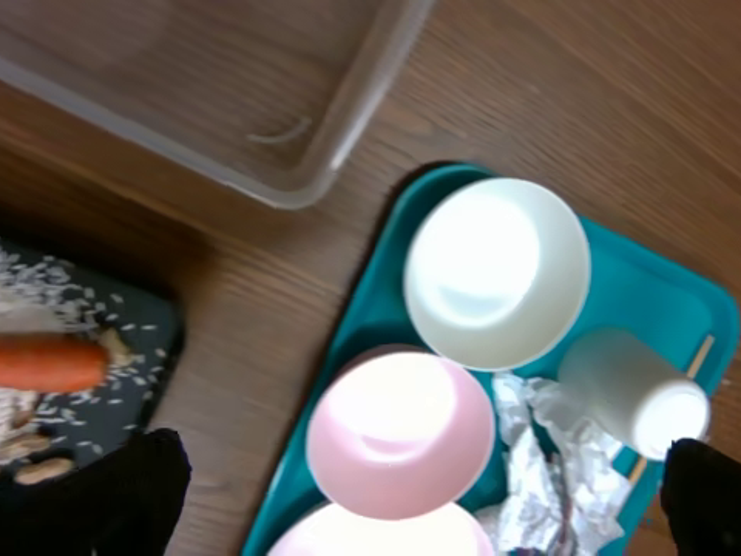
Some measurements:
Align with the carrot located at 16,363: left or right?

Left.

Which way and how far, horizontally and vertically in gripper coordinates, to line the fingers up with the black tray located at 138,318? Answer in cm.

Left: 17.6 centimeters; down: 8.3 centimeters.

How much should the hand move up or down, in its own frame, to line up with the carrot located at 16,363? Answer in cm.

Down: 8.8 centimeters.

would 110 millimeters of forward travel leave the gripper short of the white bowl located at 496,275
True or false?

True.

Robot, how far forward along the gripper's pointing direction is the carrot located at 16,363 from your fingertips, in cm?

15.1 centimeters.

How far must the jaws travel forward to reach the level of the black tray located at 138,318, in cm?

19.2 centimeters.

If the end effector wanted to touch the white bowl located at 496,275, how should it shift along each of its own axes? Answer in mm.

Right: 48 millimeters; down: 77 millimeters; forward: 241 millimeters.

